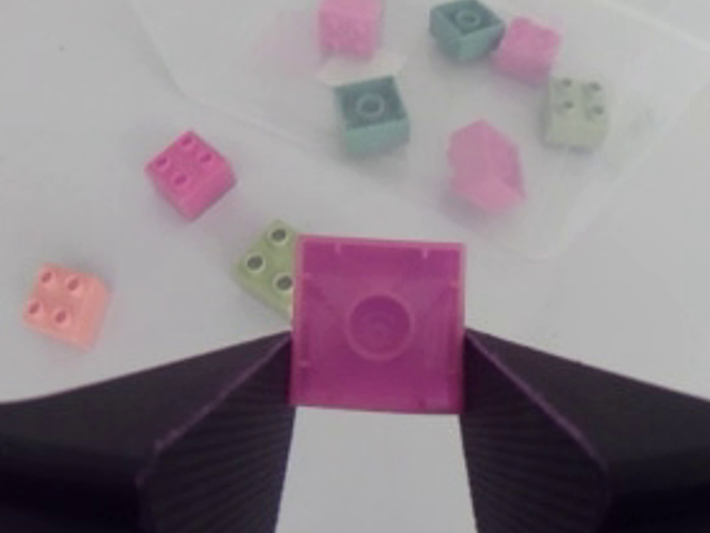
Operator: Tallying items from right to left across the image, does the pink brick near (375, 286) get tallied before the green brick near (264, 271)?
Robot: yes
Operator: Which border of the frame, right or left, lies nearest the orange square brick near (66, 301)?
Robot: left
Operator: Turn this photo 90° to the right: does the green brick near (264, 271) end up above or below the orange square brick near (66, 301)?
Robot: below
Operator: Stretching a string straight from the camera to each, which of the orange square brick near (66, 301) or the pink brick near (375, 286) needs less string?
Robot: the pink brick
